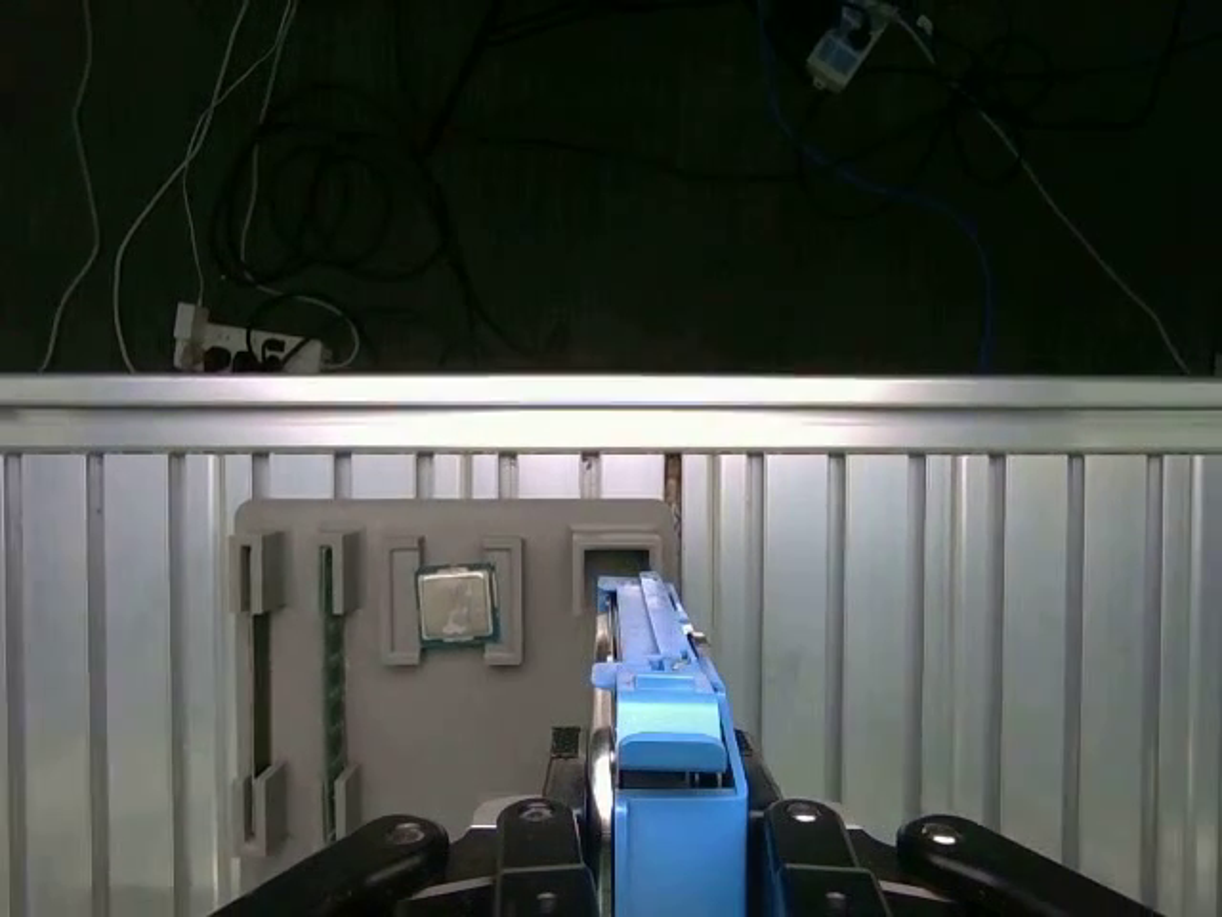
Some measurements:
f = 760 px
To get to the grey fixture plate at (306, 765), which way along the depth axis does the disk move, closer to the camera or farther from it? farther
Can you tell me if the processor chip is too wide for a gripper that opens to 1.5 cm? yep
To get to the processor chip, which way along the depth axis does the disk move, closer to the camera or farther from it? farther
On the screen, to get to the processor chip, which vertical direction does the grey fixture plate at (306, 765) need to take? up
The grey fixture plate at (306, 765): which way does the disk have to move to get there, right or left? left
